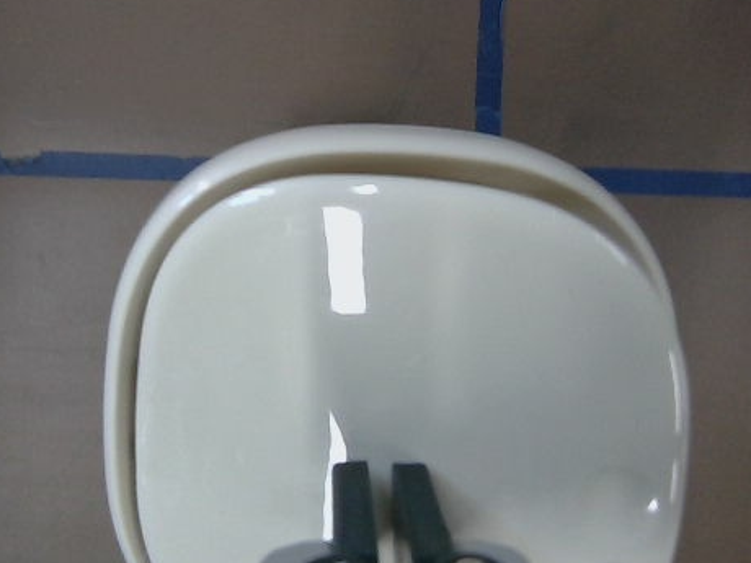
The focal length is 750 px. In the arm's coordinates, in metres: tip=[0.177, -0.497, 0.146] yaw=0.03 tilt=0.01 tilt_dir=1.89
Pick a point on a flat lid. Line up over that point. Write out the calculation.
Flat lid: pixel (451, 319)
Where the gripper would land: (356, 352)
Gap right in the picture ≈ 0.018 m
Gap up in the picture ≈ 0.037 m
Picture right, in the arm's axes = (cos(yaw), sin(yaw)) = (cos(0.03), sin(0.03)) = (1.000, 0.030)
Picture up, in the arm's axes = (-sin(yaw), cos(yaw)) = (-0.030, 1.000)
Move = gap right × picture right + gap up × picture up = 0.018 × (1.000, 0.030) + 0.037 × (-0.030, 1.000) = (0.017, 0.038) m
Target = tip + move = (0.177, -0.497) + (0.017, 0.038) = (0.194, -0.459) m
Distance to move = √(0.017² + 0.038²) = 0.042 m
Lined up already (within 0.02 m)? 0.042 ≥ 0.02, so no
